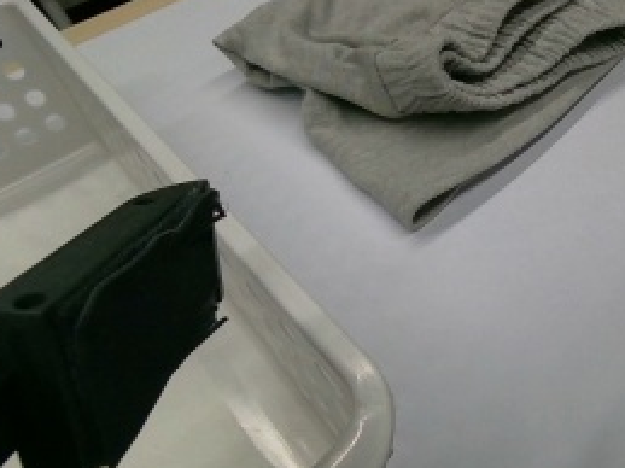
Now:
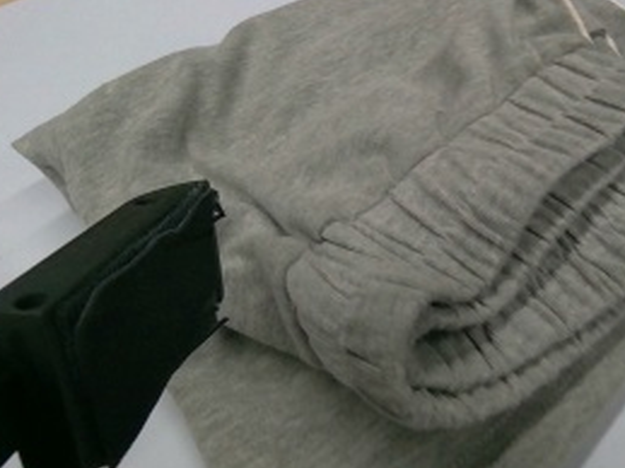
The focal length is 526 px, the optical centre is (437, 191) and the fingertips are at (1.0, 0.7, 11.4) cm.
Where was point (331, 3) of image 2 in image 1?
out of view
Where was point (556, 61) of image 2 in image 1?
out of view
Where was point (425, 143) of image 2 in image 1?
[445, 8]
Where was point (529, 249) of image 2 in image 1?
[505, 41]
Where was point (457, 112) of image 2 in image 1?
out of view
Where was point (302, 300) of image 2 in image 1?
[384, 63]
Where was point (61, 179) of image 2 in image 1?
[239, 56]
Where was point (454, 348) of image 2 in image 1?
[466, 82]
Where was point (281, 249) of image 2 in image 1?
[371, 50]
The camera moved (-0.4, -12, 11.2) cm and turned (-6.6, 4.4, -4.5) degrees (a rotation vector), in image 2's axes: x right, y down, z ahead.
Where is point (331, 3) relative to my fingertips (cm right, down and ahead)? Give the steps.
Same point in image 1: out of view, so can't triangulate
Depth by eye ≈ 23.8 cm
Right of the camera = (x - centre x) × depth / focal length = (331 - 437) × 23.8 / 526 = -4.8 cm
Down from the camera = (y - centre y) × depth / focal length = (3 - 191) × 23.8 / 526 = -8.5 cm
Offset = (right, down, depth) - fingertips = (-4.8, -8.5, 23.8) - (1.0, 0.7, 11.4) = (-5.8, -9.2, 12.4) cm
Would the fingertips close on that exact spot? no
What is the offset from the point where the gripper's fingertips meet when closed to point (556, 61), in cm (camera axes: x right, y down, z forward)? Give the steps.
Same point in image 1: out of view, so can't triangulate
Depth by eye ≈ 18.6 cm
Right of the camera = (x - centre x) × depth / focal length = (556 - 437) × 18.6 / 526 = 4.2 cm
Down from the camera = (y - centre y) × depth / focal length = (61 - 191) × 18.6 / 526 = -4.6 cm
Offset = (right, down, depth) - fingertips = (4.2, -4.6, 18.6) - (1.0, 0.7, 11.4) = (3.2, -5.3, 7.2) cm
Would the fingertips close on that exact spot? no
